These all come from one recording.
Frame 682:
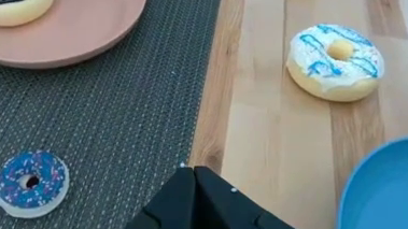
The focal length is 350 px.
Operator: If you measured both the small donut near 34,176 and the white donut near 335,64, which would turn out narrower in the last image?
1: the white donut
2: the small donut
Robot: 2
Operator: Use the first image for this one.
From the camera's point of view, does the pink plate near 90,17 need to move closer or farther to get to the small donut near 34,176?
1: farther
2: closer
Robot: 2
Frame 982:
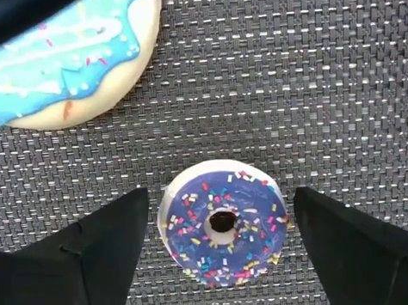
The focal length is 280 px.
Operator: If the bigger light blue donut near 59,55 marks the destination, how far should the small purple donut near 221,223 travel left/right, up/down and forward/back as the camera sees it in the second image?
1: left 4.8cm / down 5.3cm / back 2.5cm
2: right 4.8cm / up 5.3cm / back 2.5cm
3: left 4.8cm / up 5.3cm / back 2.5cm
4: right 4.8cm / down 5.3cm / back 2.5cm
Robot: 3
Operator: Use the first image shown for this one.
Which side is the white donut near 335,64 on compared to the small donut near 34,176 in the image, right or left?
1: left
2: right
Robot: 2
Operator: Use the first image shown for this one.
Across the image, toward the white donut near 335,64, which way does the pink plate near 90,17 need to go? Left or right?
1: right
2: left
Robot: 1
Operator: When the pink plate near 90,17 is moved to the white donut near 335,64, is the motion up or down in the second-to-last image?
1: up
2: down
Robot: 2
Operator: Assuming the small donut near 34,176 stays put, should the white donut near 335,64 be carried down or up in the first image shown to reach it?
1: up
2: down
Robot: 2
